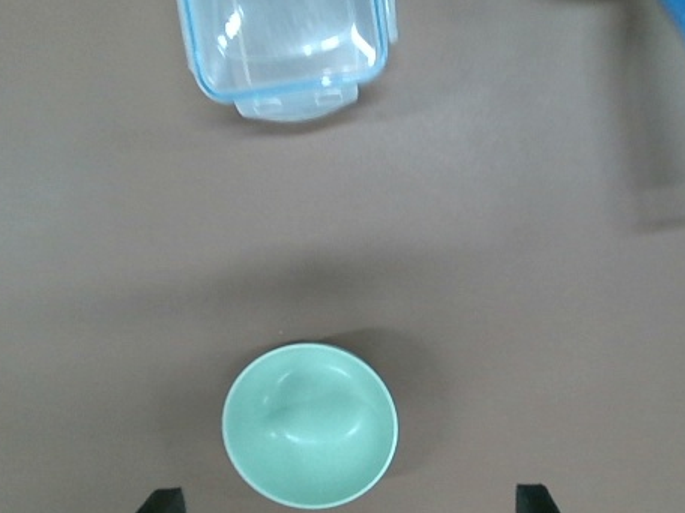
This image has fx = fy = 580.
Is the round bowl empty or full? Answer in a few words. It is empty.
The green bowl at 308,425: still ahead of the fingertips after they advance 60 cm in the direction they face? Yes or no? no
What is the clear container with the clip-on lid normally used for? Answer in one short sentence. It is normally used for storing food.
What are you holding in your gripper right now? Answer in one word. Nothing
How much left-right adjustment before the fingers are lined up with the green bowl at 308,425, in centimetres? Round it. Lining my fingers up with the green bowl at 308,425 takes a sideways move of 5 cm to the left.
